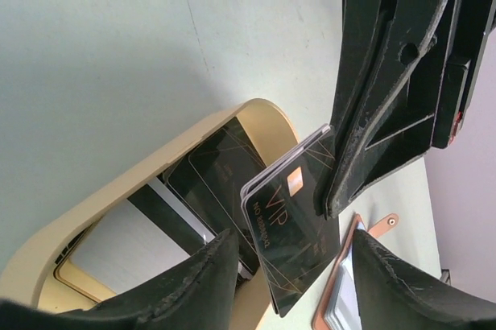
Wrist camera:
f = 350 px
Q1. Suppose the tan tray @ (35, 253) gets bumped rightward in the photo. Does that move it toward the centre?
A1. Yes.

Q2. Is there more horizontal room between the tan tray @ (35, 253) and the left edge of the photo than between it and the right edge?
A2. No.

